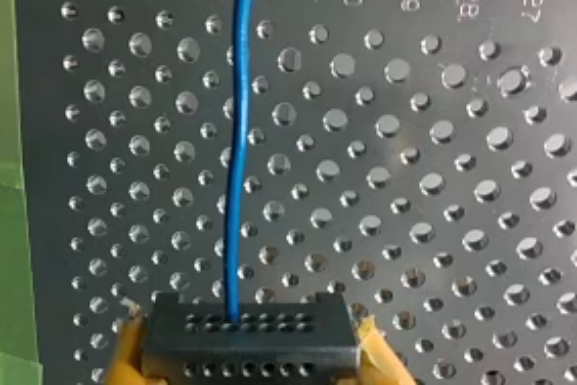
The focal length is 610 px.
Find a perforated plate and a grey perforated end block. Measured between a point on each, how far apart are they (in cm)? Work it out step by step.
Perforated plate: pixel (459, 162), depth ≈ 23.7 cm
Grey perforated end block: pixel (267, 361), depth ≈ 11.0 cm
Difference across the image ≈ 9.6 cm
Depth difference = 23.7 - 11.0 = 12.7 cm
Total distance = sqrt(difference across the image^2 + depth difference^2) = sqrt(9.6^2 + 12.7^2) = 15.9 cm
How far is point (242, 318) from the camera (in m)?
0.116
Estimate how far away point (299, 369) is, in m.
0.111
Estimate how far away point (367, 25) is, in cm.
22.3
